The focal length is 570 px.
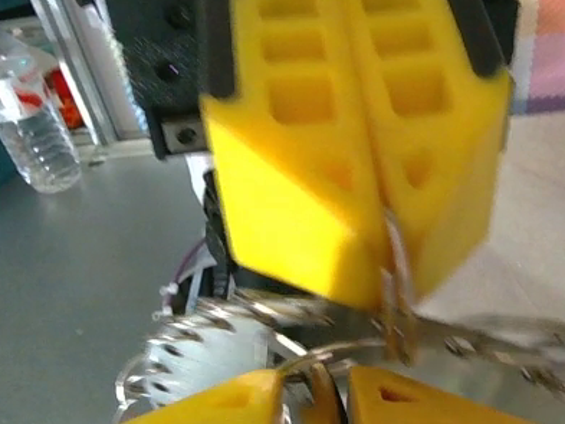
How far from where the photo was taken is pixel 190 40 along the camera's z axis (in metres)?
0.135

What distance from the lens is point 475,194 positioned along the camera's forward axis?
0.085 m

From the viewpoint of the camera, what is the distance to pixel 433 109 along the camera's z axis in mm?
92

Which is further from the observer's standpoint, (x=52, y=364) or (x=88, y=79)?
(x=88, y=79)

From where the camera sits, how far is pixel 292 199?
0.081 metres

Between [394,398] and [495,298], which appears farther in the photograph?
[495,298]

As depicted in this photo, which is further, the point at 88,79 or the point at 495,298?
the point at 88,79

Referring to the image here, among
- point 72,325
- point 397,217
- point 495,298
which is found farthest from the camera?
point 72,325

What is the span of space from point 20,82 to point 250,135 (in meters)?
0.609

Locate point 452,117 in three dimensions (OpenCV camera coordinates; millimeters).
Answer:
(26, -15, 85)

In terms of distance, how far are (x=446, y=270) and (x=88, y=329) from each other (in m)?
0.493

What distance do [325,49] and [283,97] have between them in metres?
0.012

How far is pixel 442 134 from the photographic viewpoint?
0.083 metres

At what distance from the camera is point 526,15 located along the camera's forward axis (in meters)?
0.644

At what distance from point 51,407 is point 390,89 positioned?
18.34 inches

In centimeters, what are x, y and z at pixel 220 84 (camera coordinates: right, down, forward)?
(-1.0, -2.1, 9.0)

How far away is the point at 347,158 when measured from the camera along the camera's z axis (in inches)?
3.17

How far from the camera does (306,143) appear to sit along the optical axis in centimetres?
8.3

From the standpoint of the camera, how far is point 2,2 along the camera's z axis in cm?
116.2

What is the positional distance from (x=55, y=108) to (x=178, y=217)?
0.202m

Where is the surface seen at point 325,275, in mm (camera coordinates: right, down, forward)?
(7, 9, 85)

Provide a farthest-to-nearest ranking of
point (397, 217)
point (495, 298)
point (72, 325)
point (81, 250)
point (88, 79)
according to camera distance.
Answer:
point (88, 79), point (81, 250), point (72, 325), point (495, 298), point (397, 217)
